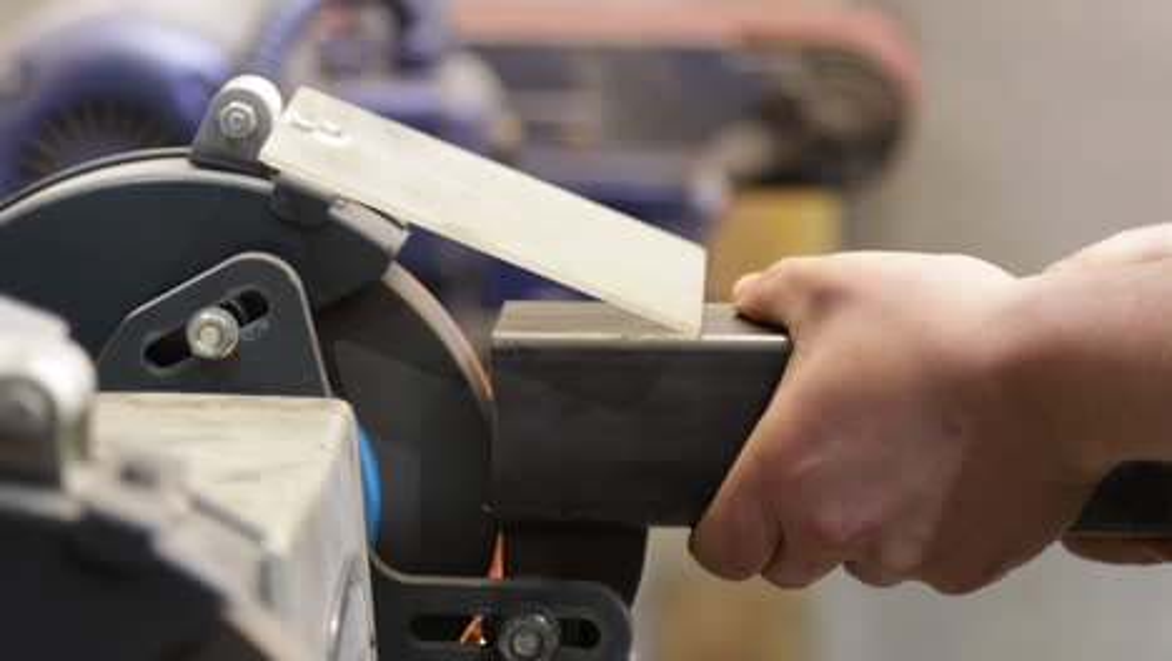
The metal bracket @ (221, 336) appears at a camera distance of 29.1 inches.
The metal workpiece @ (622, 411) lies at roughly 28.9 inches from the camera.
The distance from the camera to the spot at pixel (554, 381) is 28.8 inches.
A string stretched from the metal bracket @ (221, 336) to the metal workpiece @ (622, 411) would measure 4.8 inches.
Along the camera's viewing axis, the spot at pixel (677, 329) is 29.1 inches out.
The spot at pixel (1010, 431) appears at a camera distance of 28.0 inches.
